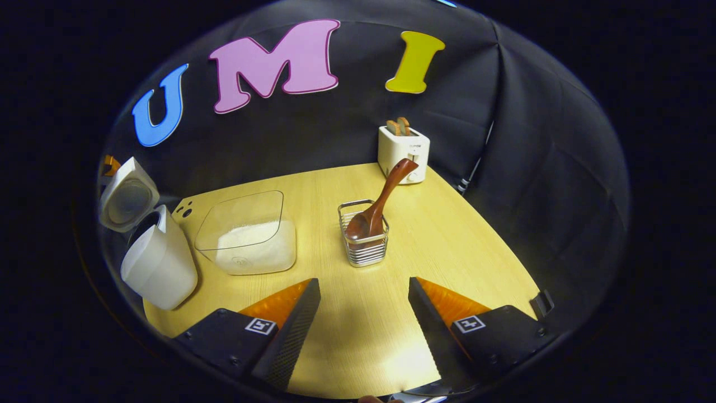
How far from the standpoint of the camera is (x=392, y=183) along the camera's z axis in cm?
28.1

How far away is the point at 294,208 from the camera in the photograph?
480mm

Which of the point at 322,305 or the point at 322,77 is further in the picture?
the point at 322,77

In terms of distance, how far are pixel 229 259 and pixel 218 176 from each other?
0.47 m

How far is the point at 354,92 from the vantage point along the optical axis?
440 millimetres

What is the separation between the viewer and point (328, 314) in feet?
0.81

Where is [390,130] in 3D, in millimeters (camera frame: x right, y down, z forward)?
(104, -282, 538)

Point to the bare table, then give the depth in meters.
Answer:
[447, 234], 0.387 meters

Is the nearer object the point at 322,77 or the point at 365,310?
the point at 365,310

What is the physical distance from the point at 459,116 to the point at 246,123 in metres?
0.74

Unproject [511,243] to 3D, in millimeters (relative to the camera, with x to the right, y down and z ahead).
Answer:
(637, 177, 537)

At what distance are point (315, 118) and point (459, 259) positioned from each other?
578 mm

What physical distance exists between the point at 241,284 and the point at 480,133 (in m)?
0.94

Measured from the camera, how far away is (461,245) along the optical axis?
1.174 ft

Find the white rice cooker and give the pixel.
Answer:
(157, 263)

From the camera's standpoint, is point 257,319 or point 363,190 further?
point 363,190

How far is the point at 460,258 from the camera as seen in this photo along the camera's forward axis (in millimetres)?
328

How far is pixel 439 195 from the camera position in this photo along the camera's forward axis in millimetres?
519

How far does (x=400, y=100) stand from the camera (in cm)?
49.8
